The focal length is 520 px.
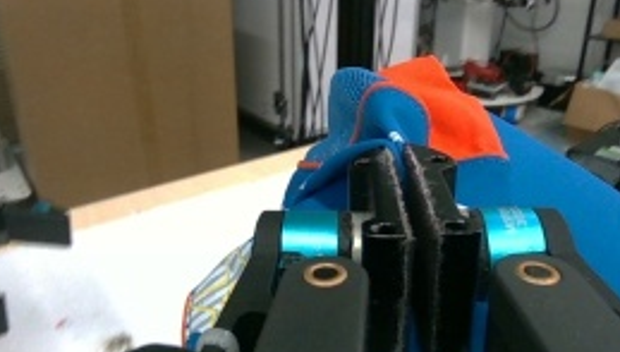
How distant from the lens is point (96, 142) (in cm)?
173.1

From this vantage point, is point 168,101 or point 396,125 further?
point 168,101

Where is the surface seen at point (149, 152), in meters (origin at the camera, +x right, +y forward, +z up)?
(-0.552, 1.845, 0.083)

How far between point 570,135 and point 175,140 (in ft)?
5.998

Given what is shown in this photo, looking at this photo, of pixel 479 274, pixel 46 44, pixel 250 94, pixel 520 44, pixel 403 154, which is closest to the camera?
pixel 479 274

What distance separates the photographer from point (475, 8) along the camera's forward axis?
278.1 centimetres

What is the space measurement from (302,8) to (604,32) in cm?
213.4

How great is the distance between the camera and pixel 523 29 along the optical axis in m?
3.218

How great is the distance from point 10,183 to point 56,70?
0.569 meters

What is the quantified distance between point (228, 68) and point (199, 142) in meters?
0.293

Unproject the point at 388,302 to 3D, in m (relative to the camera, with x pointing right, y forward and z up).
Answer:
(0.013, 0.084, -0.021)

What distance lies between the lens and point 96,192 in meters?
1.781

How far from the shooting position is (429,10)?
2.914 metres

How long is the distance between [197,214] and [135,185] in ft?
4.619

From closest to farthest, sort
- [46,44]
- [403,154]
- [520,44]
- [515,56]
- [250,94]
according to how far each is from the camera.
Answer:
1. [403,154]
2. [46,44]
3. [250,94]
4. [515,56]
5. [520,44]

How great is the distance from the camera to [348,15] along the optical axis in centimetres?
137.0

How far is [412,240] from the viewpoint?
0.271 feet

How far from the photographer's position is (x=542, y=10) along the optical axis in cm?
309.3

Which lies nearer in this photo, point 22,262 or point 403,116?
point 403,116

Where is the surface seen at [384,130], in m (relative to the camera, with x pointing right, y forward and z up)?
(0.021, 0.148, 0.013)

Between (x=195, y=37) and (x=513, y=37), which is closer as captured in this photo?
(x=195, y=37)

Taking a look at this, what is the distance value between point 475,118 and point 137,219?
0.422 meters

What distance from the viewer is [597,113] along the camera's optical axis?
7.496 ft
